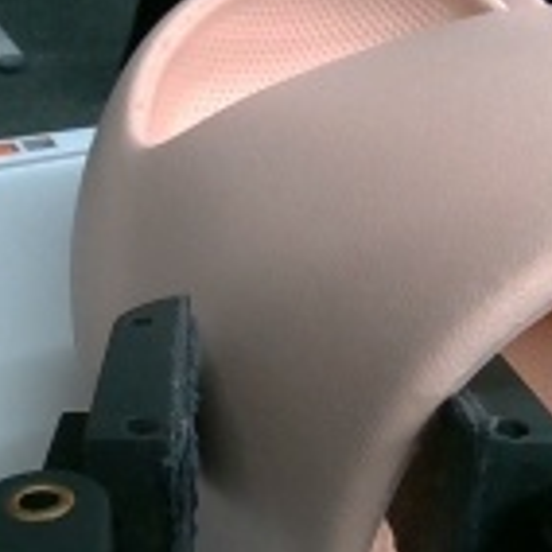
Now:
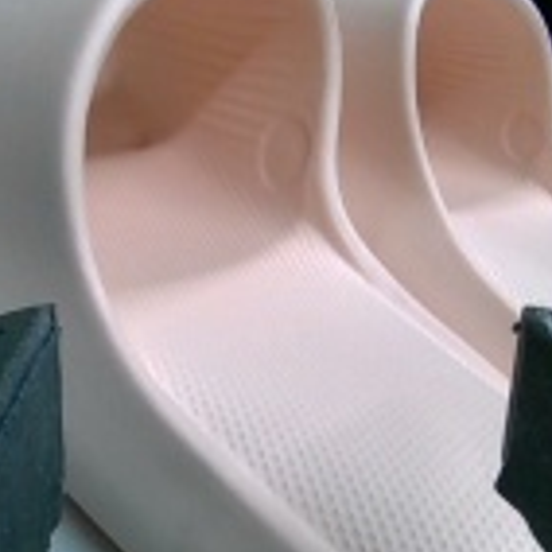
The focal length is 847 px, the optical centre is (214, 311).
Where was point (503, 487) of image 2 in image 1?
out of view
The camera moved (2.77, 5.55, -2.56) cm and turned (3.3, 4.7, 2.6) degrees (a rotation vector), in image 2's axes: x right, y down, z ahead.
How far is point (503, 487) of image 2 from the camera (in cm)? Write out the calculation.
Match in image 1: out of view, so can't triangulate
Depth by eye: about 10.4 cm
